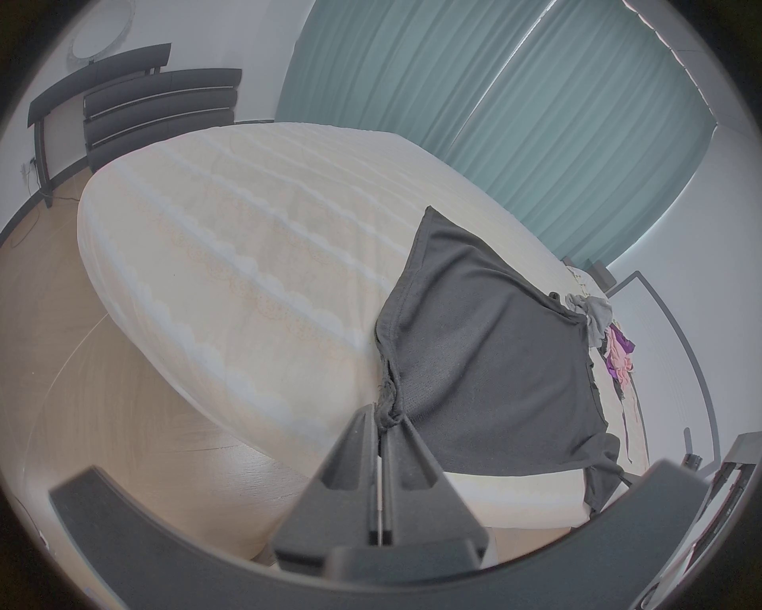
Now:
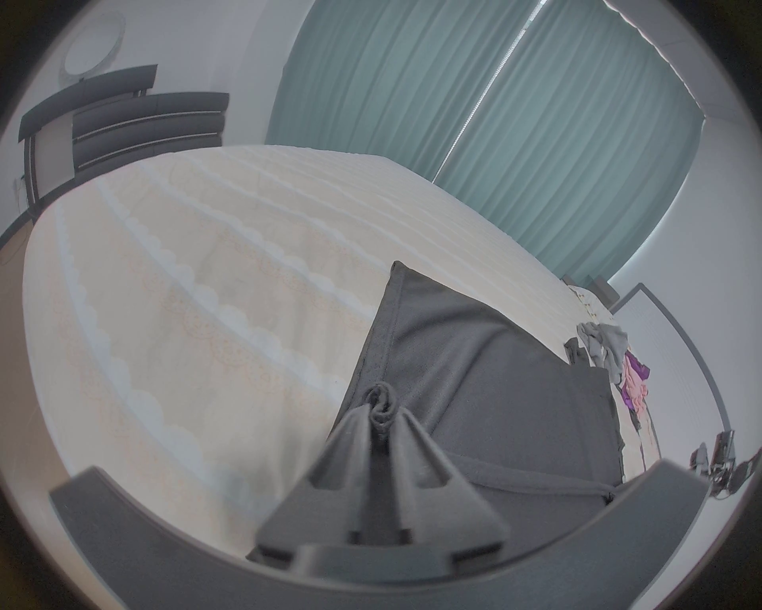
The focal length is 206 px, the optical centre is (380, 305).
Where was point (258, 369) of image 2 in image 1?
[340, 267]
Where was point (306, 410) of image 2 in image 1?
[370, 291]
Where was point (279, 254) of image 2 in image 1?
[338, 208]
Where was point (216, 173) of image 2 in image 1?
[268, 147]
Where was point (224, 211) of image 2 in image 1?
[290, 176]
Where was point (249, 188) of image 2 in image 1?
[300, 161]
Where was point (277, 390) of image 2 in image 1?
[353, 279]
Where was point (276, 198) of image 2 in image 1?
[323, 170]
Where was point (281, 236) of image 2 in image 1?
[336, 197]
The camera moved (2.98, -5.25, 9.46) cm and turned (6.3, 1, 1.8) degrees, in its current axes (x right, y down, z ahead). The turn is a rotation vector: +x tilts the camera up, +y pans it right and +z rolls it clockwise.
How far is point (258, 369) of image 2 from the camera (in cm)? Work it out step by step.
Match in image 1: (340, 267)
Lens distortion: too large to triangulate
Depth by eye ≈ 11.1 cm
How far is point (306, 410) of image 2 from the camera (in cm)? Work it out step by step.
Match in image 1: (370, 291)
Lens distortion: too large to triangulate
Depth by eye ≈ 10.8 cm
